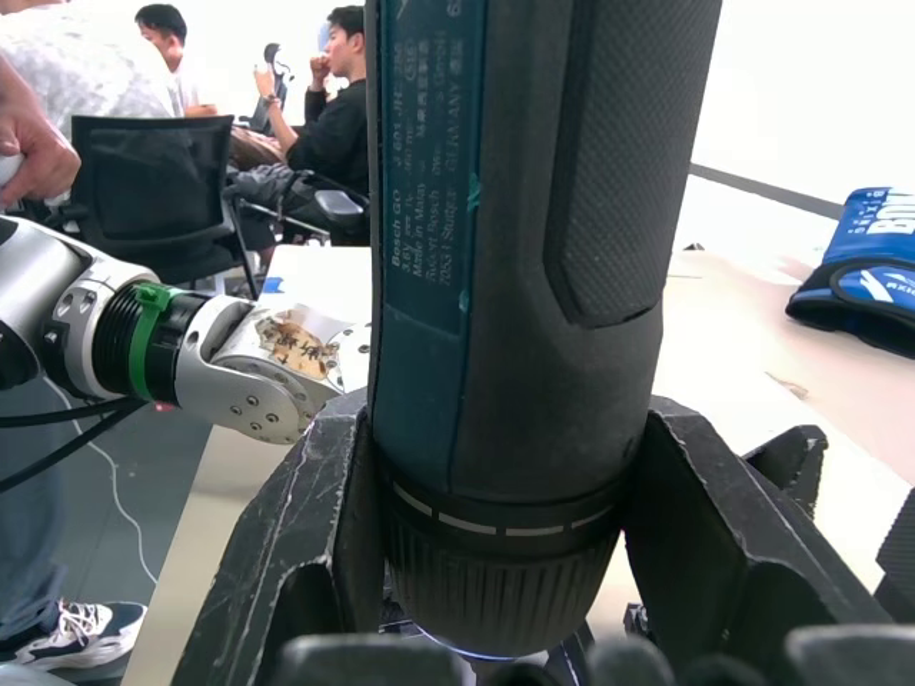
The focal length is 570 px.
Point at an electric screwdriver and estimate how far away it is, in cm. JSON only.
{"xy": [532, 160], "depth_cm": 5.4}
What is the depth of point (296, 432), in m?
0.25
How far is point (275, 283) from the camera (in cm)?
53.8
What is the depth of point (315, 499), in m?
0.06
